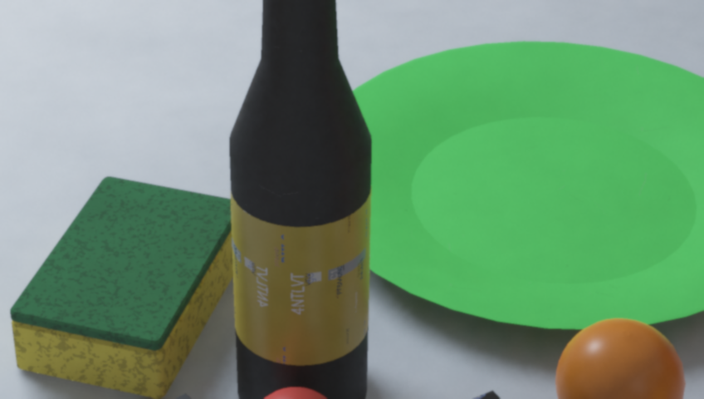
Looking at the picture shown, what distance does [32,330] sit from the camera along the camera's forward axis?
2.765 ft

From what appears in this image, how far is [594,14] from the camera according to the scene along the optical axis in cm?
113.5

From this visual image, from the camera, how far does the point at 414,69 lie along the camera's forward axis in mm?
1044

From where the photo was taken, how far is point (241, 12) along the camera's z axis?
1133mm

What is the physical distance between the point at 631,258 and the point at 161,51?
32.5 centimetres

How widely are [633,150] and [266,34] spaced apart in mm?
334

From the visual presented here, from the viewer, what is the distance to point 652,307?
34.55 inches

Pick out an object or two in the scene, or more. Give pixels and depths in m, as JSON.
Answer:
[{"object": "sponge", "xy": [126, 288], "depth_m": 0.855}]

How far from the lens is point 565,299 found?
892 millimetres

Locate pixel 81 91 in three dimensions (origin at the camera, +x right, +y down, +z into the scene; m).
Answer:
(-0.155, -0.062, 1.057)

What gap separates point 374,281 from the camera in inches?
36.18

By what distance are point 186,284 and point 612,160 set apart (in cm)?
26.7

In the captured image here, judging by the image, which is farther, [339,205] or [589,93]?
[589,93]

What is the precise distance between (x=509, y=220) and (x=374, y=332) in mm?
111

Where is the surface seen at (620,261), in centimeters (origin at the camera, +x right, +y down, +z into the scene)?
(13.5, 3.1, 92.8)

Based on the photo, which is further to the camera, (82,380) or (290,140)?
(82,380)

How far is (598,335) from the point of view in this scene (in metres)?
0.803

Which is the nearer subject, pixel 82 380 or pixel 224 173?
pixel 82 380
